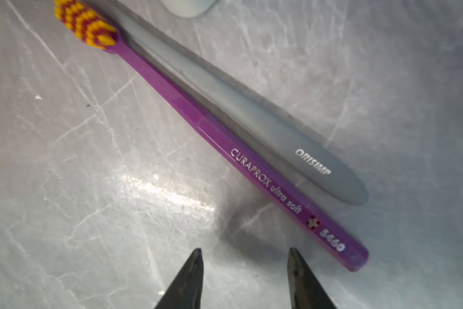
How far must I translate sideways so my jaws align with the purple toothbrush seen at (201,119)? Answer in a sentence. The left/right gap between the gripper fingers and the purple toothbrush seen at (201,119) measures 23 mm left.
what in-plane offset gets the end effector aligned with the grey toothbrush seen at (244,104) in the wrist cam view
Answer in a sentence. The planar move that aligns the end effector with the grey toothbrush seen at (244,104) is 1 mm left and 59 mm up.
fingertips to the grey toothbrush seen at (244,104), forward component along the tool axis only? Answer in a sentence. The gripper's remaining advance to be level with the grey toothbrush seen at (244,104) is 37 mm.
I'd like to know the vertical offset, gripper frame, from my fingers' line to the purple toothbrush seen at (201,119). Answer in a sentence. From the hand camera's perspective, the purple toothbrush seen at (201,119) is offset from the gripper centerline by 53 mm up.
Ignoring left-right and up-down, how far ahead of the fingers along the gripper's pointing direction is the purple toothbrush seen at (201,119)? Answer in a sentence. Along the gripper's pointing direction, the purple toothbrush seen at (201,119) lies ahead of the fingertips by 32 mm.
